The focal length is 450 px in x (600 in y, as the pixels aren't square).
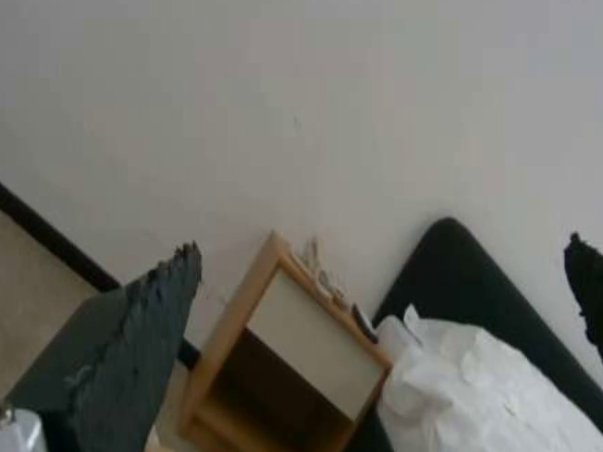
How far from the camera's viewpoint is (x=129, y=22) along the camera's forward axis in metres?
1.314

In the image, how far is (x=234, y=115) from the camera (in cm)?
137.1

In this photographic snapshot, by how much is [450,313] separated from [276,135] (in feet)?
2.354

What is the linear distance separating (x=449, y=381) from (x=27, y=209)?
1.195 meters

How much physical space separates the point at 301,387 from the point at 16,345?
76.7 cm

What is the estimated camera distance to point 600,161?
146.5 cm

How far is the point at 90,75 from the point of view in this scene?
132.2cm

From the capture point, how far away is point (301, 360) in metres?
1.163

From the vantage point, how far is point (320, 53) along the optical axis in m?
1.367

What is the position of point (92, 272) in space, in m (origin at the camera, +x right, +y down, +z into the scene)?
(-0.605, 0.104, 1.380)

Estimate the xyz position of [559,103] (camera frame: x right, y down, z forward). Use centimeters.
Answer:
(86.2, -30.9, 143.0)

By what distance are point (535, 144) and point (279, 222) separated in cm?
87.6

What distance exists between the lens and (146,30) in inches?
51.99

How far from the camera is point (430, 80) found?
55.17 inches

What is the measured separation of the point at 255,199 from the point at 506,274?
0.884m

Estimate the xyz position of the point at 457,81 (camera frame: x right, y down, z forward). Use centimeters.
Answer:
(49.8, -34.5, 140.7)

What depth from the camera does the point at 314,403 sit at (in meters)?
1.441

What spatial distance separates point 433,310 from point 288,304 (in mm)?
576
